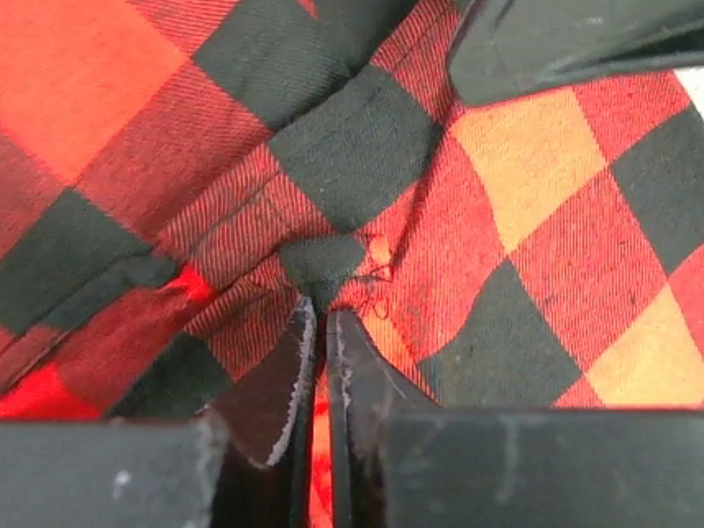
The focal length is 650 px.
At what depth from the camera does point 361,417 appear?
0.272 ft

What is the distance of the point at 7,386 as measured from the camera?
15.3 centimetres

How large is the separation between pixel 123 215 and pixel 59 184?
15 mm

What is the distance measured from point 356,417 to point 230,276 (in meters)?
0.069

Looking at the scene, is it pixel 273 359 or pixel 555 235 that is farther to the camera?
pixel 555 235

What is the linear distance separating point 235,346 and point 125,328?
26 mm

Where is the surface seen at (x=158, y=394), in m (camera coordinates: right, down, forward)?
(-0.045, 0.030, 0.149)

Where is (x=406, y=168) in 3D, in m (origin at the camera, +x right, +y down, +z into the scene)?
(0.013, -0.023, 0.154)

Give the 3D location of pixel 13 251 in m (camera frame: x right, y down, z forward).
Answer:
(-0.076, -0.003, 0.142)

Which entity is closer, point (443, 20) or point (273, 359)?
point (273, 359)

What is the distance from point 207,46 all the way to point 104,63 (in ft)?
0.076

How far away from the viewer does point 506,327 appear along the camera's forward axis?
0.557 ft

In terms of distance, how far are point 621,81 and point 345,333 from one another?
10.8 cm

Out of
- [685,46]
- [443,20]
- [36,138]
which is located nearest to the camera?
[685,46]

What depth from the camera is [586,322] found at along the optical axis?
17.8 cm

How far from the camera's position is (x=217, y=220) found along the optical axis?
14.2 centimetres

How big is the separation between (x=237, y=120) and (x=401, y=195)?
4.2 cm

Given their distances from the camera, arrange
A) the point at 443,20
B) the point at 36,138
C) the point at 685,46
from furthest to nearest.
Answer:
the point at 443,20
the point at 36,138
the point at 685,46

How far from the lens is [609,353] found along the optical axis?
0.181 metres

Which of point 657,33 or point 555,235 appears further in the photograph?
point 555,235

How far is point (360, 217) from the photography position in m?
0.148

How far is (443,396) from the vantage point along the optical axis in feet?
0.528

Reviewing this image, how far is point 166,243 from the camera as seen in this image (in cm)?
14.4
